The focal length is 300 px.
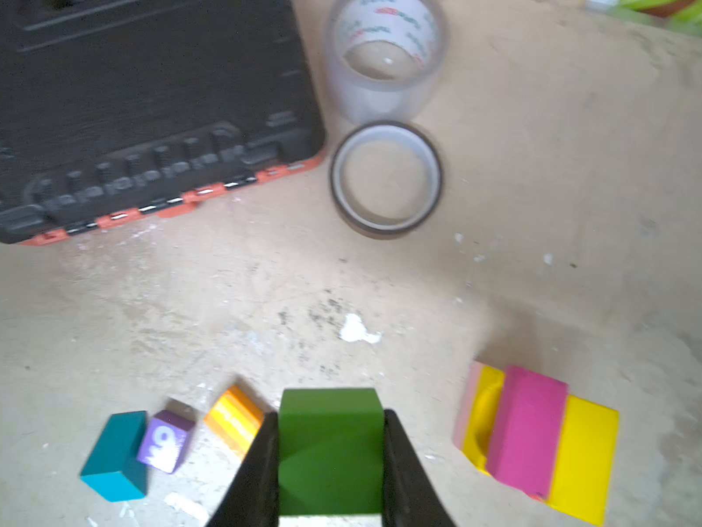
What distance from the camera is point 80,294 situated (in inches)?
9.07

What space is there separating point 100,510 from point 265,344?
0.168m

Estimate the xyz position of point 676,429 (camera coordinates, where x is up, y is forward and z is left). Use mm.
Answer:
(-114, 242, -238)

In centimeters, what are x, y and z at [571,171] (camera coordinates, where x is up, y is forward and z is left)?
(7.3, 26.9, -18.5)

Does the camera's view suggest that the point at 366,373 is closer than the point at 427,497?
No

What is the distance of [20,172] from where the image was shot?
0.185 meters

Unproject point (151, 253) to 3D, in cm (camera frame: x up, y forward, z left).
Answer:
(0.8, 23.9, 17.1)

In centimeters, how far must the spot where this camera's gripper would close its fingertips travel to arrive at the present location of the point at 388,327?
15.1

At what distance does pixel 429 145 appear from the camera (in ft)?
0.813

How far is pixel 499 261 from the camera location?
25.3 cm

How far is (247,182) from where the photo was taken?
220mm

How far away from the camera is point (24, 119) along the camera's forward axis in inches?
7.52

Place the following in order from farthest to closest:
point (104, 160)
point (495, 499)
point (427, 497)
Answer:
point (495, 499) → point (104, 160) → point (427, 497)

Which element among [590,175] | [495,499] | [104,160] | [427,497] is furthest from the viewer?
[590,175]

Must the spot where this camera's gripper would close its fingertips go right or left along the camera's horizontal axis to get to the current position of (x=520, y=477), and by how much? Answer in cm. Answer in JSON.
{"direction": "right", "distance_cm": 10.3}

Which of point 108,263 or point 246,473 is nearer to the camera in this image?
point 246,473

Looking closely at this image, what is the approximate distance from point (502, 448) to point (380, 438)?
5.26 inches

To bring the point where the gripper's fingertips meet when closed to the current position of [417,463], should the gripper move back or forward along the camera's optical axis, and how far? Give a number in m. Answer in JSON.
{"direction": "back", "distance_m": 0.021}

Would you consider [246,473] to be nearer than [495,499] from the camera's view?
Yes

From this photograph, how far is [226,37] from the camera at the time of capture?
0.207 metres

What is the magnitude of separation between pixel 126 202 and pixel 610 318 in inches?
14.84

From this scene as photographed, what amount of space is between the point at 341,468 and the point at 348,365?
0.153 metres

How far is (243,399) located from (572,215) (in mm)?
298

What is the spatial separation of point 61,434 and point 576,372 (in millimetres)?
403

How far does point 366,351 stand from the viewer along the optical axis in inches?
9.32

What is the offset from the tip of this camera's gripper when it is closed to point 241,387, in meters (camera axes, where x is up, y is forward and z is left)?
(-0.041, 0.133, 0.077)

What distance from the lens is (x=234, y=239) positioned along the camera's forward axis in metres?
0.244
